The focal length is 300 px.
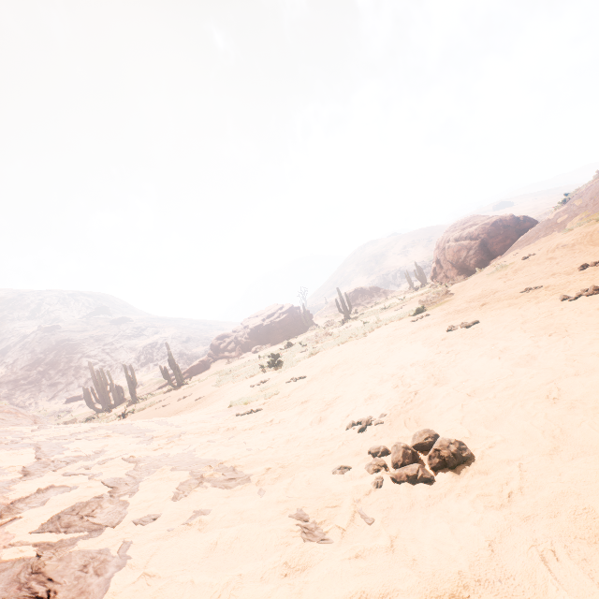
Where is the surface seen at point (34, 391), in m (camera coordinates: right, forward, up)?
(-48.06, 54.25, -16.70)

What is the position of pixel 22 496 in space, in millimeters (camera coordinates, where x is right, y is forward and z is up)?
(-1654, 1791, -1178)

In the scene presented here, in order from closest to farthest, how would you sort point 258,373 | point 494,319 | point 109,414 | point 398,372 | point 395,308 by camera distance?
point 398,372 → point 494,319 → point 258,373 → point 395,308 → point 109,414

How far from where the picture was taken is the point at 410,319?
36.3 feet

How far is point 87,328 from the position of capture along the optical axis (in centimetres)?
7394

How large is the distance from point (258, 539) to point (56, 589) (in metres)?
0.74

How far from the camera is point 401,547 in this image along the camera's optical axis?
1213 mm

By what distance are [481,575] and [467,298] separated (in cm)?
1059

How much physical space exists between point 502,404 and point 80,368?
7311 cm

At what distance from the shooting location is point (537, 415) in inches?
91.9

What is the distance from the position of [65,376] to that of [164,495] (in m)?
71.7

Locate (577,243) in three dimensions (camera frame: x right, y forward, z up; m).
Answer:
(8.51, 9.18, 1.71)

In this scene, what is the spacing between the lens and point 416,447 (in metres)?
2.29

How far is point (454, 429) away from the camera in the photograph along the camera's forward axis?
2516mm

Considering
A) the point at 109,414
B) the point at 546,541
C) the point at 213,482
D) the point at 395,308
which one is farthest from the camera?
the point at 109,414

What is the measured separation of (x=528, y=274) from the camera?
923 cm

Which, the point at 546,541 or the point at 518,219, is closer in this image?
the point at 546,541

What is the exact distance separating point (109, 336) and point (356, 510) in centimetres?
8088

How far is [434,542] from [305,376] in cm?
662

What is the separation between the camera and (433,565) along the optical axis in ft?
3.61

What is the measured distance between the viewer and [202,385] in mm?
17812

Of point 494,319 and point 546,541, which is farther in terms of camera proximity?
point 494,319

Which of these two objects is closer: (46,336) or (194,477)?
(194,477)
